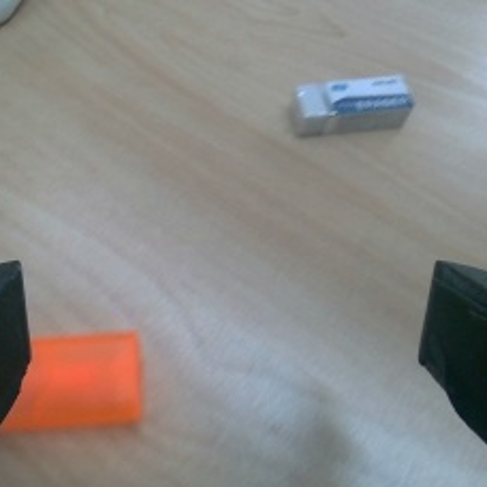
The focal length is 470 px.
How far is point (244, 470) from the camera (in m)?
0.127
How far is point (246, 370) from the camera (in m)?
0.140
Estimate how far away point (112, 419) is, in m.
0.124
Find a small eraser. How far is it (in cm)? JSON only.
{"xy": [357, 103], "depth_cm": 17.5}
